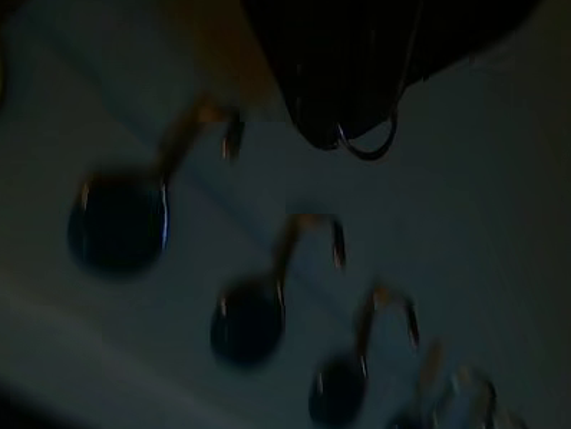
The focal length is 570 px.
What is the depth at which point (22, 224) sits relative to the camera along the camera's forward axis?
0.106 meters

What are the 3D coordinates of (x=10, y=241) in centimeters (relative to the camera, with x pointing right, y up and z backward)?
(-5.1, -0.5, -10.5)

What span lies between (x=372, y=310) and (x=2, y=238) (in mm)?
106

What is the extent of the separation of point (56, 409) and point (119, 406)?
0.044ft

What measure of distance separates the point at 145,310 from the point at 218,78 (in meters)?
0.054

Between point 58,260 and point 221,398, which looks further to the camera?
point 221,398

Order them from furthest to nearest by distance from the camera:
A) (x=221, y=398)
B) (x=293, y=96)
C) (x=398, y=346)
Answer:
(x=398, y=346) → (x=221, y=398) → (x=293, y=96)

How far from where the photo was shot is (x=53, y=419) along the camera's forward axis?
0.114 metres

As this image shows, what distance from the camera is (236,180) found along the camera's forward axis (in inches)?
5.32

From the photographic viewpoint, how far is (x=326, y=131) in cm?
9.6

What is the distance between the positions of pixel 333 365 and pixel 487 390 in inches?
3.47

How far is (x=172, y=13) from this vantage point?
0.394 ft

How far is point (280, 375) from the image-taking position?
150 millimetres

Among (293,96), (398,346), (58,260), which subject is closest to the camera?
(293,96)

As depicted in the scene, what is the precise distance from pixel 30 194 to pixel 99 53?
30 millimetres

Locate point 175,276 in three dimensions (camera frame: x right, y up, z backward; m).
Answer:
(-0.024, -0.014, -0.127)

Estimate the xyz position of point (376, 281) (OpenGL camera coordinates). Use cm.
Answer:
(2.7, -2.0, -17.2)

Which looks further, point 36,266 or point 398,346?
point 398,346

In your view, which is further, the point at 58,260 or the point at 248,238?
the point at 248,238

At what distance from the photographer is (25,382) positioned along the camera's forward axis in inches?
4.30

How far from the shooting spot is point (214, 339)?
135mm

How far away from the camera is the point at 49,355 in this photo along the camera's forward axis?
0.111 metres
